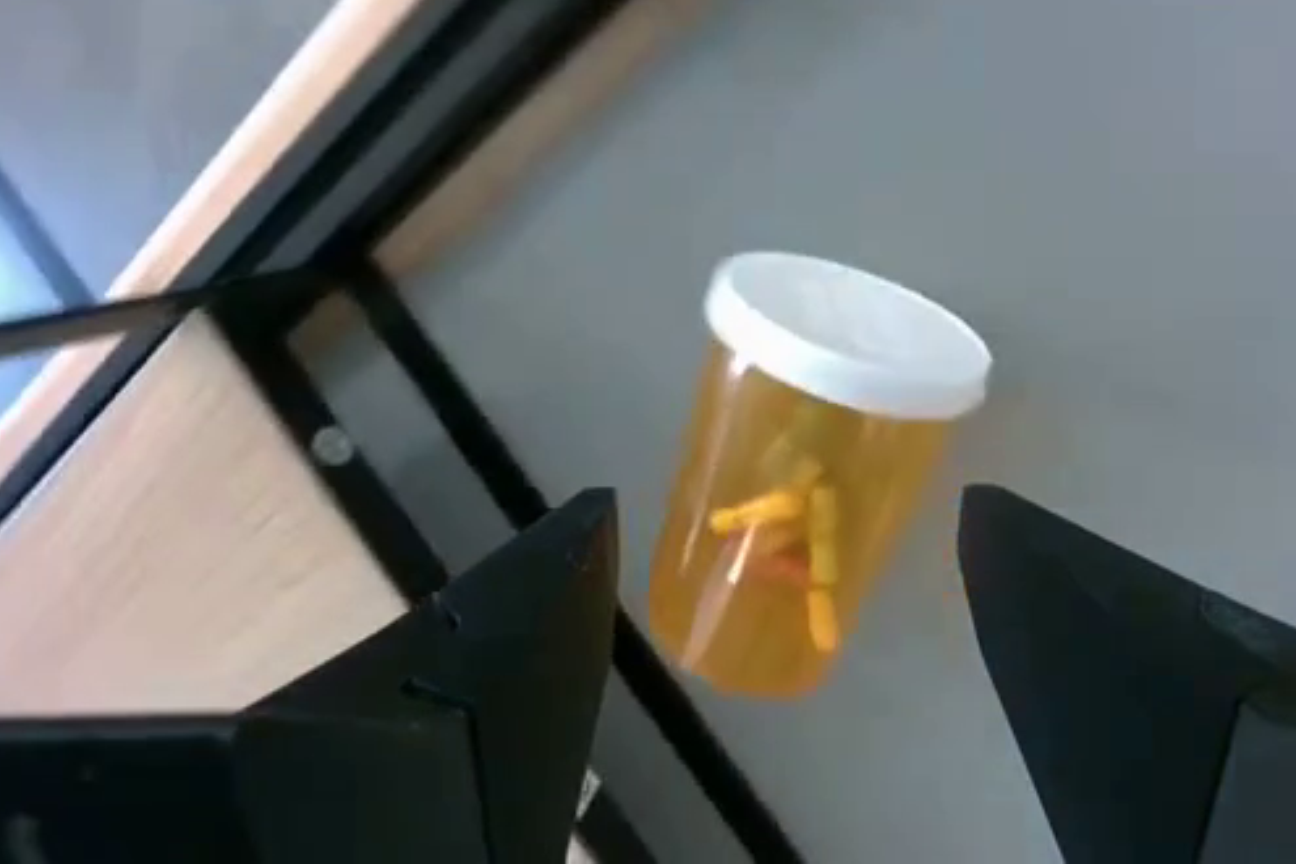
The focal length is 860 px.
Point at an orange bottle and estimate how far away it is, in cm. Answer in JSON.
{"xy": [807, 477], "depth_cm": 12.4}
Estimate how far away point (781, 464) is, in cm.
12.4
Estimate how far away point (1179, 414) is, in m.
0.139
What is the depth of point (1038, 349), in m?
0.143
